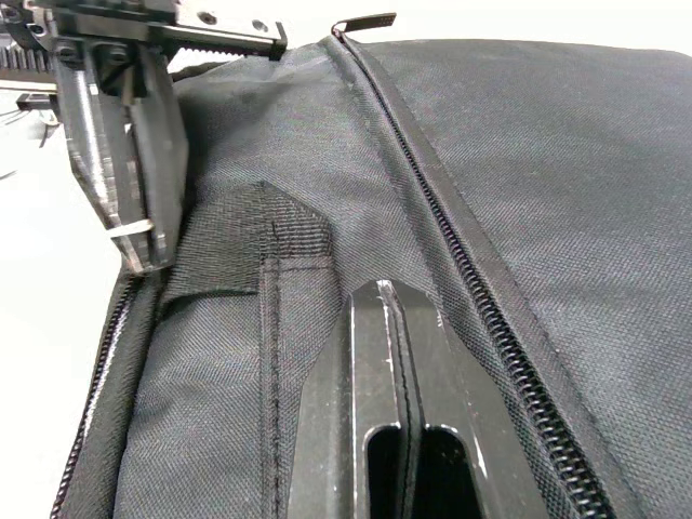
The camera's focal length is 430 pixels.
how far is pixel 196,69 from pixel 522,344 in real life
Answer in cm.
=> 19.9
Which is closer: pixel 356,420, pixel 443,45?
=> pixel 356,420
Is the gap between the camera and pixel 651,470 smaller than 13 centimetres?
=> Yes.
